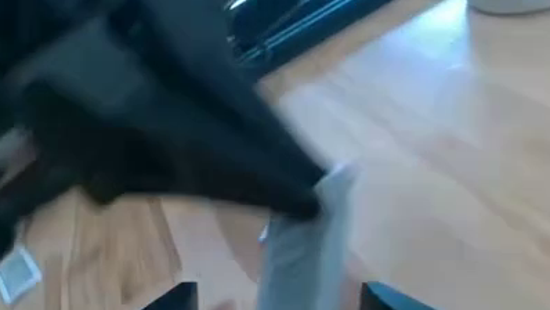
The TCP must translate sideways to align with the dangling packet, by 0.3 cm right.
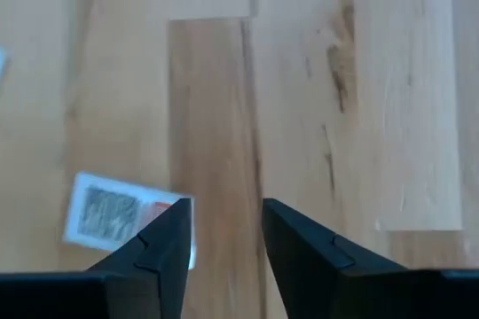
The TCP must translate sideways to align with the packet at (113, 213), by 5.5 cm left.
